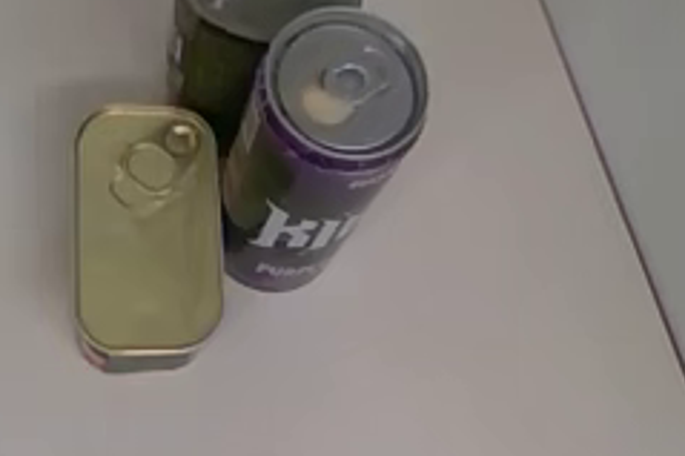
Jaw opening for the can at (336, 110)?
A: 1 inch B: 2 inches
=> B: 2 inches
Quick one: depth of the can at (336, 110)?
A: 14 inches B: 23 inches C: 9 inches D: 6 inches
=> A: 14 inches
